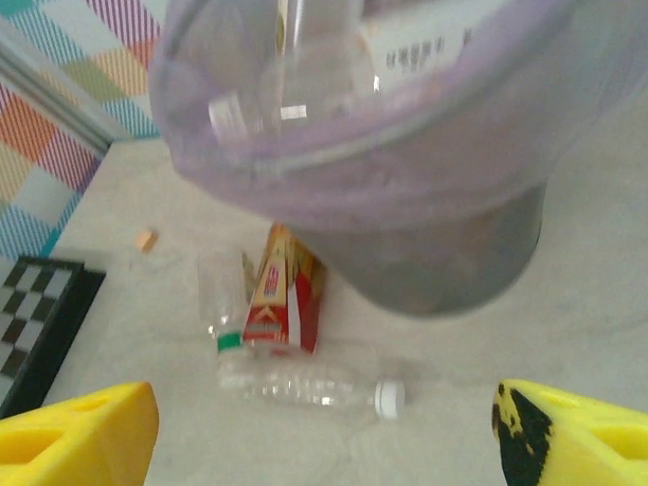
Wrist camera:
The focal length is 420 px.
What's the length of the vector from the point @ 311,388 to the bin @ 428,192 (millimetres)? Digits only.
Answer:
279
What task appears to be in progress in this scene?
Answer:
The robot or hand-held gripper appears to be collecting litter and placing it in a lined container.
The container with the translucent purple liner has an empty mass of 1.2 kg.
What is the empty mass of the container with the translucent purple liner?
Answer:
The empty mass of the container is 1.2 kg.
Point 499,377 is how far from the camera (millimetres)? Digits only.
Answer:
361
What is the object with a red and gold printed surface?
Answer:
It appears to be a printed carton or package.
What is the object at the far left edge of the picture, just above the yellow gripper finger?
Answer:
A black-edged checkered board
